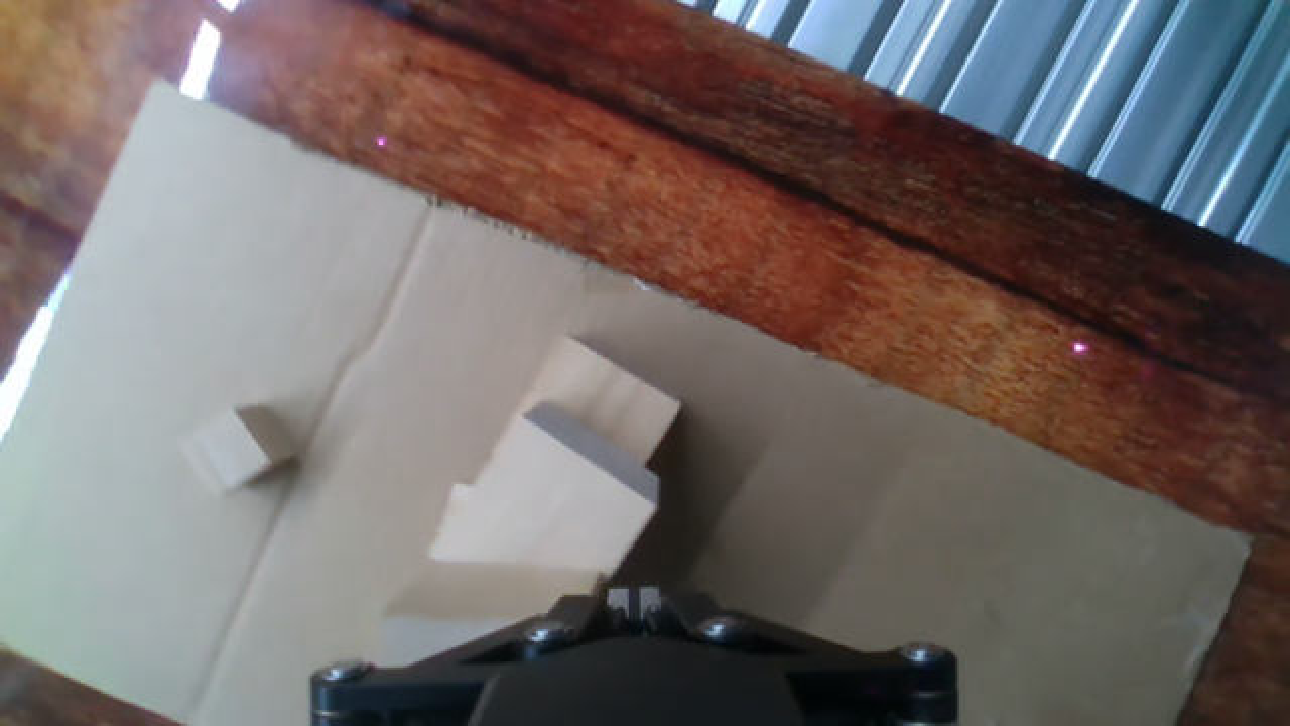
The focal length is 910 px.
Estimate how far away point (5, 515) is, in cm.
45.1
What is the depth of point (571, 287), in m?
0.444
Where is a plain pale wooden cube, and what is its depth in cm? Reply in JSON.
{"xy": [561, 503], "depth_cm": 32.5}
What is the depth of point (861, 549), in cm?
44.4
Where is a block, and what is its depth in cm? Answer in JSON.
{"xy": [238, 446], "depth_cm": 41.4}
